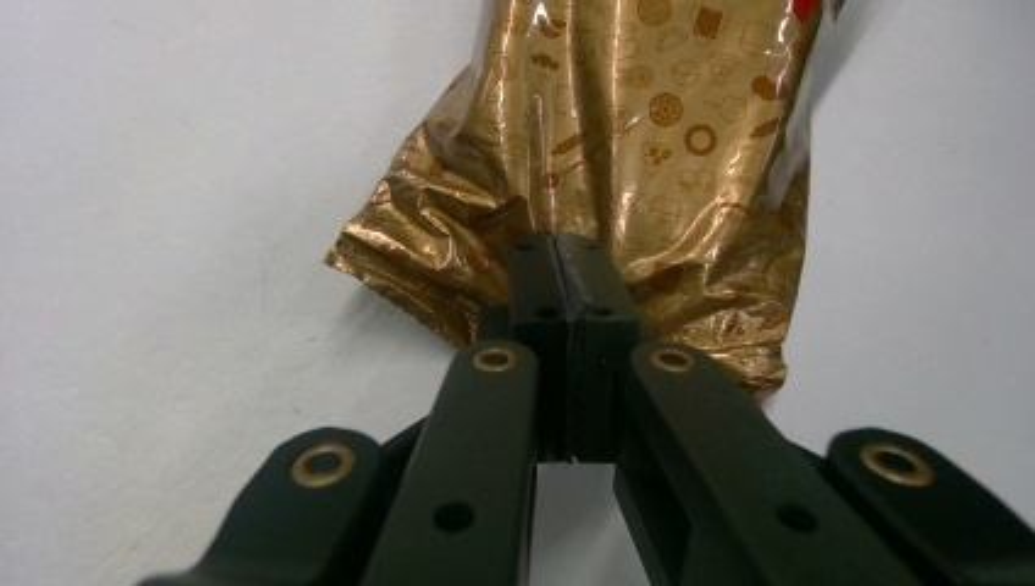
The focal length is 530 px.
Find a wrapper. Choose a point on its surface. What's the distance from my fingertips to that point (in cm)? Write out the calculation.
Where the fingertips would meet: pixel (565, 302), depth ≈ 11.2 cm
Wrapper: pixel (616, 128), depth ≈ 10.4 cm
Forward = object depth − fingertip depth = 10.4 − 11.2 = -0.8 cm
Right of the fingertips ≈ 0.9 cm
Down from the fingertips ≈ -3.4 cm
Distance = √(forward² + right² + down²) = √((-0.8)² + 0.9² + (-3.4)²) = 3.6 cm
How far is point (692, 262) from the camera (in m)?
0.098
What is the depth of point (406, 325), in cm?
11.4
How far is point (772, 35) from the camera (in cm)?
10.5
